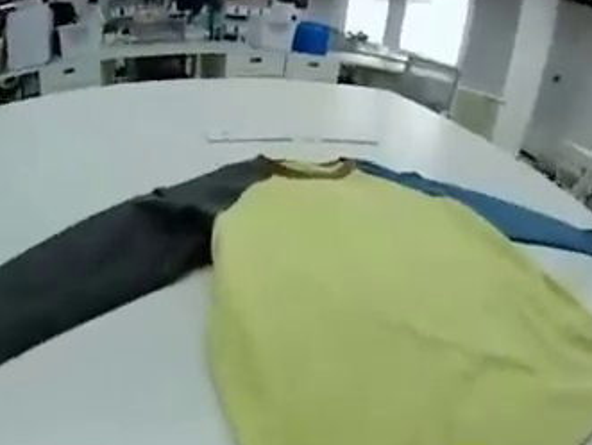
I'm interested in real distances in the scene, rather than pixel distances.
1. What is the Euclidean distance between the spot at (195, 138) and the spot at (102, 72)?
77.9 inches
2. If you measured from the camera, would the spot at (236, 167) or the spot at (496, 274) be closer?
the spot at (496, 274)
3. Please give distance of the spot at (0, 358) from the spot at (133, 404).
4.0 inches
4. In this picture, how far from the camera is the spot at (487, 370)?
9.1 inches
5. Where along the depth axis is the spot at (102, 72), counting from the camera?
79.4 inches
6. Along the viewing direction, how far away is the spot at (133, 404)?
6.8 inches
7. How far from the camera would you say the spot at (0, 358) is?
6.9 inches
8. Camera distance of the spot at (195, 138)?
21.9 inches
